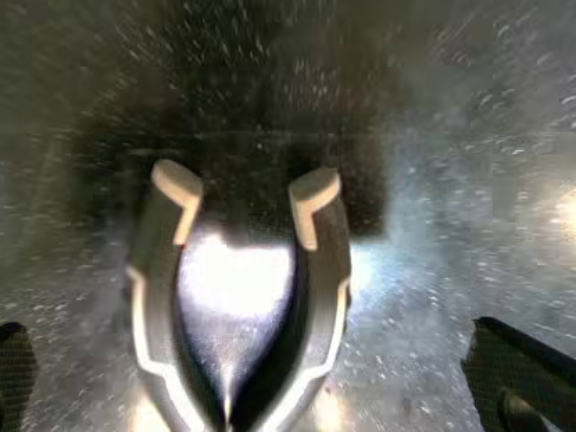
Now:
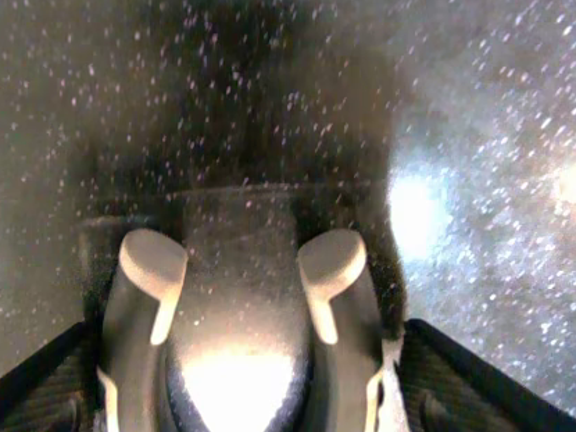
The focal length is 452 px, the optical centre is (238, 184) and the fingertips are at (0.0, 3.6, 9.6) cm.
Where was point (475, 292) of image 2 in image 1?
[430, 232]
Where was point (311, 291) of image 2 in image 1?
[298, 206]
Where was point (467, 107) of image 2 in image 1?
[427, 82]
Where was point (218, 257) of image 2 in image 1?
[233, 188]
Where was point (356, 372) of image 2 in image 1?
[329, 273]
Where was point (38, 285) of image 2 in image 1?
[86, 201]
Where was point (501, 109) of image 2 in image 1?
[453, 85]
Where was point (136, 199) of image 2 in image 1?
[173, 136]
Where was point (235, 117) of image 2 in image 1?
[254, 76]
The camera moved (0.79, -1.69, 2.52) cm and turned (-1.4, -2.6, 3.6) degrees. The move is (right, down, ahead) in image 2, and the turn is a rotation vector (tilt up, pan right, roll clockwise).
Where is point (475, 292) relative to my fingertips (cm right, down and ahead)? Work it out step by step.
Same point in image 1: (430, 232)
Lens distortion: small
Without the rotation = (430, 232) rotated by (1.4, 2.6, -3.6) degrees = (457, 209)
Shift in y = 209 - 292 = -83 px
Pixels from centre = 209 - 184 = 25 px
Depth = (focal length · move down - pixels from centre · move ahead) / shift = (452 · (-1.69) - 25 · 2.52) / (-83) = (-763.88 - 63) / (-83) = -826.88 / (-83) = 10.0 cm
Right of the camera = (x - centre x) · depth / focal length = (475 - 238) · 10.0 / 452 = 5.2 cm
Down from the camera = (y - centre y) · depth / focal length = (292 - 184) · 10.0 / 452 = 2.4 cm
From the fingertips = (right, down, depth) - fingertips = (5.2, 2.4, 10.0) - (0.0, 3.6, 9.6) = (5.2, -1.2, 0.4) cm
Would the fingertips close on that exact spot? no
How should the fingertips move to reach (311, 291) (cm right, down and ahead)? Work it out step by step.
Same point in image 1: (298, 206)
Lens distortion: small
Without the rotation = (298, 206) rotated by (1.4, 2.6, -3.6) degrees = (320, 191)
Shift in y = 191 - 291 = -100 px
Pixels from centre = 191 - 184 = 7 px
Depth = (focal length · move down - pixels from centre · move ahead) / shift = (452 · (-1.69) - 7 · 2.52) / (-100) = (-763.88 - 17.64) / (-100) = -781.52 / (-100) = 7.8 cm
Right of the camera = (x - centre x) · depth / focal length = (311 - 238) · 7.8 / 452 = 1.3 cm
Down from the camera = (y - centre y) · depth / focal length = (291 - 184) · 7.8 / 452 = 1.8 cm
From the fingertips = (right, down, depth) - fingertips = (1.3, 1.8, 7.8) - (0.0, 3.6, 9.6) = (1.3, -1.8, -1.8) cm
Would the fingertips close on that exact spot? no
